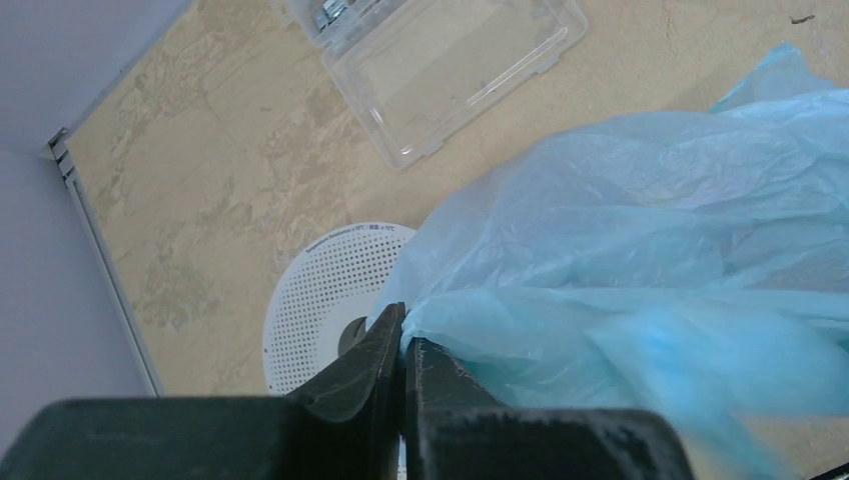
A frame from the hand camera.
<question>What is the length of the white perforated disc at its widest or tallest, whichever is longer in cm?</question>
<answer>15.9 cm</answer>
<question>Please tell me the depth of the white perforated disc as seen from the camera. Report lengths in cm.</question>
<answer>33.8 cm</answer>
